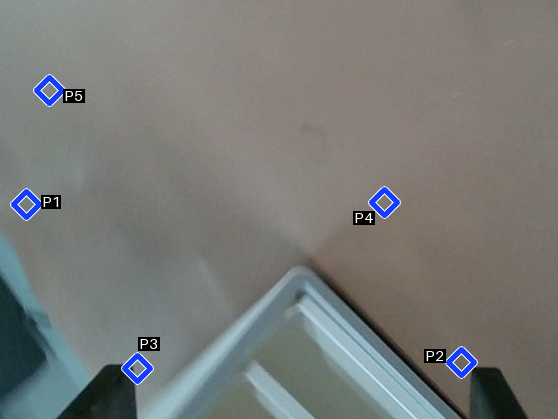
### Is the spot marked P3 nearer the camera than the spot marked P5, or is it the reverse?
the spot marked P5

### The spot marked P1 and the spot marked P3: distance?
roughly 8.8 inches

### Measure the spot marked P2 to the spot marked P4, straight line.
roughly 5.2 inches

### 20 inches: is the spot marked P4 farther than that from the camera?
no

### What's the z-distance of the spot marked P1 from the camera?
roughly 25.1 inches

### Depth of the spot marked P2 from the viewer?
roughly 15.5 inches

